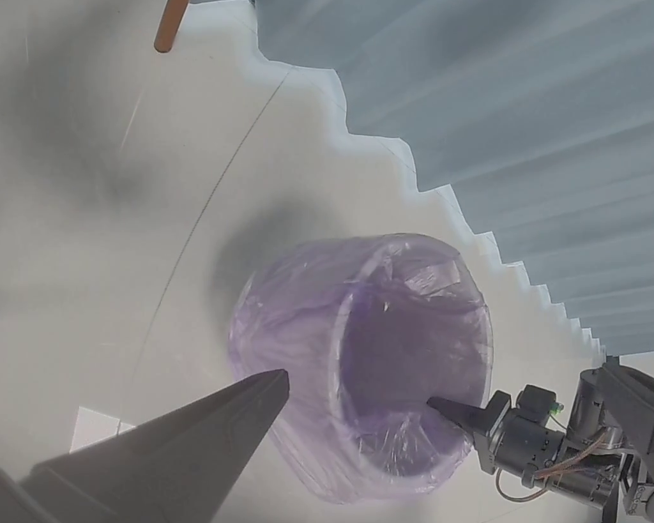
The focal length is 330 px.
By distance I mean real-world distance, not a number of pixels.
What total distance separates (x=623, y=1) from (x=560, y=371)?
135.7cm

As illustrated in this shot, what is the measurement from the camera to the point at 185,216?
0.454m

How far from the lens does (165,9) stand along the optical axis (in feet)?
1.180

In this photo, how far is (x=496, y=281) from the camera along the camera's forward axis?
2.946ft

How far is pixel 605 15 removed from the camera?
0.230m

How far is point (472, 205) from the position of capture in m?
0.765

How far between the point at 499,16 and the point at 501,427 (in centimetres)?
50.4

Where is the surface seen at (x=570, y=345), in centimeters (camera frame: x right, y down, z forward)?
(106.3, 42.7, 122.6)

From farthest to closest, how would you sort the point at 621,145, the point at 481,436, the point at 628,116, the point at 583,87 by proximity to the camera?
1. the point at 621,145
2. the point at 583,87
3. the point at 628,116
4. the point at 481,436

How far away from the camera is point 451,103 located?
0.517m

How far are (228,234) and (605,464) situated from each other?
1.680ft

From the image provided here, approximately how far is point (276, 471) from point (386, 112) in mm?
589

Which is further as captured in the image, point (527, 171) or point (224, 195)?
point (527, 171)

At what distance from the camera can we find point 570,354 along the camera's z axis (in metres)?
1.215

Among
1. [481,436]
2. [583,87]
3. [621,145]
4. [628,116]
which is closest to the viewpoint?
[481,436]

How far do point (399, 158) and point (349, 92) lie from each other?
20.8cm

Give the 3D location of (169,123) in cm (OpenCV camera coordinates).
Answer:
(-23.3, -18.3, 44.7)

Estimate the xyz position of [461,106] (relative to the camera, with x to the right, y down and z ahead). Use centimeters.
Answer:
(23.9, -28.9, 53.7)

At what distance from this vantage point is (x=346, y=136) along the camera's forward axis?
640 millimetres

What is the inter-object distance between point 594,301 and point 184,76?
4.628 ft

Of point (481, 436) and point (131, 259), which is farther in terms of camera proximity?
point (131, 259)

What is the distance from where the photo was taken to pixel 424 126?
62.1cm

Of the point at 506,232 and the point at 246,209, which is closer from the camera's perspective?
the point at 246,209
